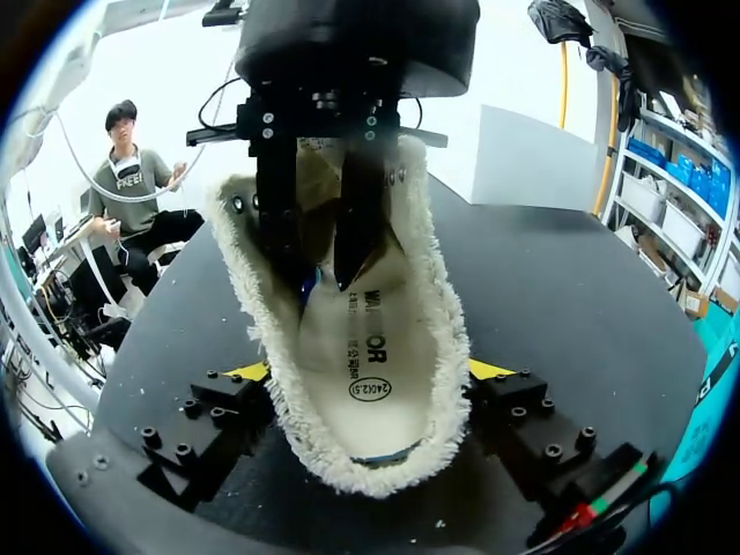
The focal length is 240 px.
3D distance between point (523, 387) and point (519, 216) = 0.292 meters
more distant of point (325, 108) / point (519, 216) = point (519, 216)
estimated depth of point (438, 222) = 0.261 meters
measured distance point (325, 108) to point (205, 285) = 0.181 meters
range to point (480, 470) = 0.076 meters
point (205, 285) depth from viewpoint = 0.181 meters
